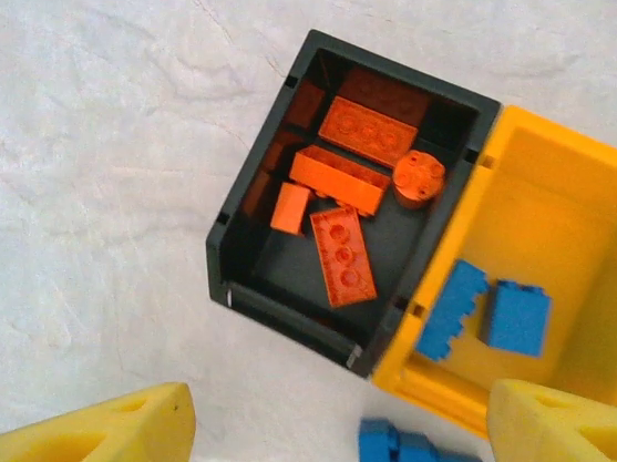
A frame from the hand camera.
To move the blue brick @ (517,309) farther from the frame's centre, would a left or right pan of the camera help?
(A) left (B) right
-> (A)
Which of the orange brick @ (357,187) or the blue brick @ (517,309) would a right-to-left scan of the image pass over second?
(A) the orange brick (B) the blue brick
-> (A)
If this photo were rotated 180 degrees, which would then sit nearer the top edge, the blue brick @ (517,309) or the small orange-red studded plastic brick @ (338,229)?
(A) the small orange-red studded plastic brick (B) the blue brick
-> (B)
